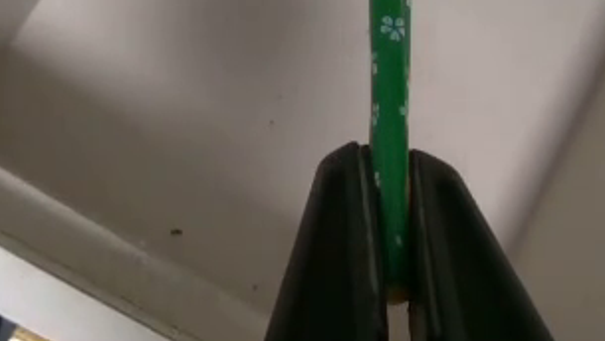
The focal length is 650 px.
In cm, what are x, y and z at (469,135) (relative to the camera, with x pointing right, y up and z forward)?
(11.1, 2.3, 42.7)

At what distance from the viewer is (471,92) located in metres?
0.43

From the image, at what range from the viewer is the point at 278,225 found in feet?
1.30

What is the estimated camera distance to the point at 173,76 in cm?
38.8

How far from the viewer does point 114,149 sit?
37.7cm

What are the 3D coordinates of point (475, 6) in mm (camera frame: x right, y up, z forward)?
(117, 111, 438)

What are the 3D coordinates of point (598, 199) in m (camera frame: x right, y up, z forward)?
(0.167, -0.016, 0.358)

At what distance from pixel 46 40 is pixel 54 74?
1.9 cm

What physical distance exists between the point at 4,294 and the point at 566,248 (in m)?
0.29

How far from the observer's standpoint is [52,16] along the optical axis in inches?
14.71

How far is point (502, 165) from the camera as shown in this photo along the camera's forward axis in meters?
0.43

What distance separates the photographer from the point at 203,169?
1.273 ft

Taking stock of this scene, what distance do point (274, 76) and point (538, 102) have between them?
187 millimetres

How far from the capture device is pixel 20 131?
0.37 meters

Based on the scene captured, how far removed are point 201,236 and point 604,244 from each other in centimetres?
22.4

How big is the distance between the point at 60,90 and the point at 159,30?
65 mm

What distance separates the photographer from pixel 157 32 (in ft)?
1.27

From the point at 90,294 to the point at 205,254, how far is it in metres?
0.18
